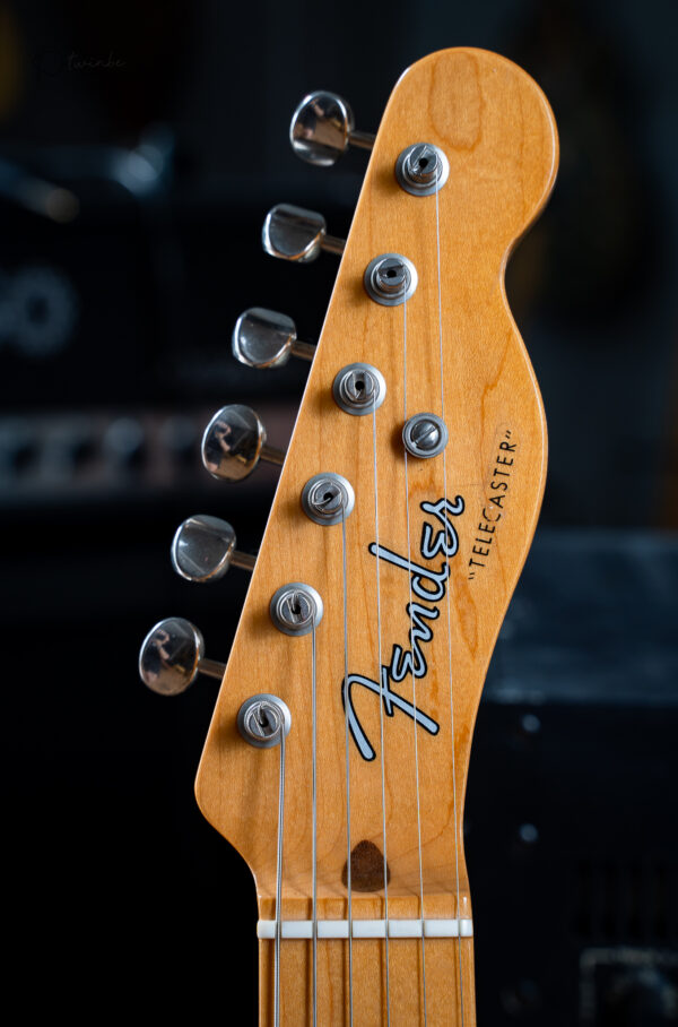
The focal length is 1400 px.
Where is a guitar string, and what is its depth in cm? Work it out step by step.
Location: (449, 597)
Opposite edges: (435, 183), (462, 1025)
Apparent size = sqrt((462 - 435)^2 + (1025 - 183)^2) = 842 px
Physical size: about 17.1 cm
Depth = focal length * physical size / apparent size = 1400 * 17.1 / 842 = 28.4 cm
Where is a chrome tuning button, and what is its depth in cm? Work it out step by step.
Location: (174, 657)
Opposite edges: (139, 659), (224, 663)
Apparent size = sqrt((224 - 139)^2 + (663 - 659)^2) = 85 px
Physical size: about 1.7 cm
Depth = focal length * physical size / apparent size = 1400 * 1.7 / 85 = 28.0 cm
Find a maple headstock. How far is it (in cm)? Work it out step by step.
Location: (427, 531)
Opposite edges: (305, 911), (488, 55)
Apparent size = sqrt((488 - 305)^2 + (911 - 55)^2) = 875 px
Physical size: about 17.7 cm
Depth = focal length * physical size / apparent size = 1400 * 17.7 / 875 = 28.3 cm
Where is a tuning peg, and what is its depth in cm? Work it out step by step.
Location: (324, 129)
Opposite edges: (292, 117), (372, 146)
Apparent size = sqrt((372 - 292)^2 + (146 - 117)^2) = 85 px
Physical size: about 1.7 cm
Depth = focal length * physical size / apparent size = 1400 * 1.7 / 85 = 28.0 cm
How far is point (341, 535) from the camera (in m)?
0.286
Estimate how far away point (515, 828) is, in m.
0.327
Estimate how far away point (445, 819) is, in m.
0.285
